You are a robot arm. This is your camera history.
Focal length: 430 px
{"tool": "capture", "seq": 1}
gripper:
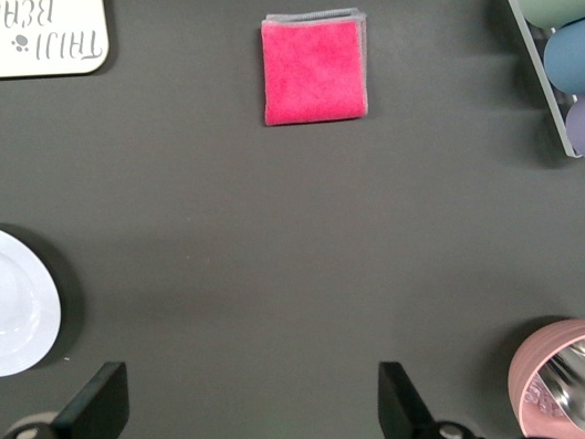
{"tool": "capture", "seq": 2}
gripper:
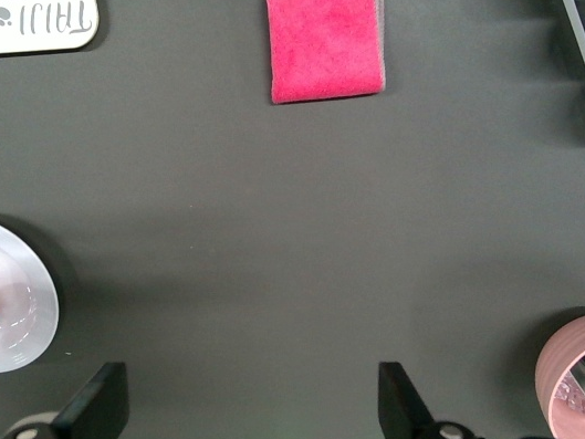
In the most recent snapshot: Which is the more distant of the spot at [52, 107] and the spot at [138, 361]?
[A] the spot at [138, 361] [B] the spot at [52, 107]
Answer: [A]
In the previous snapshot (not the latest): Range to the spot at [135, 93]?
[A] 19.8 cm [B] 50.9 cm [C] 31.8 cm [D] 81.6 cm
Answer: [B]
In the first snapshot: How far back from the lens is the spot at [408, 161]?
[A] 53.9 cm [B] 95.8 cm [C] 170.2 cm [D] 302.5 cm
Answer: [A]
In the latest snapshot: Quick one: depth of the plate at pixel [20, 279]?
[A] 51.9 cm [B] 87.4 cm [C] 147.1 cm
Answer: [A]
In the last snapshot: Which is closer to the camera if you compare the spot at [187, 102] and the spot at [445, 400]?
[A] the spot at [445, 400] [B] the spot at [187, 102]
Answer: [B]
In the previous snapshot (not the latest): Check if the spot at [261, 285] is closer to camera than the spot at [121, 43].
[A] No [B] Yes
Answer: [A]
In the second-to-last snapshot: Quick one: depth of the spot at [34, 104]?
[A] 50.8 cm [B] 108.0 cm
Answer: [A]
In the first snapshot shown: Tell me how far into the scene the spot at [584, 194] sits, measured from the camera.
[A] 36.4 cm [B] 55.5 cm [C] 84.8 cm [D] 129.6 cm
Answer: [B]
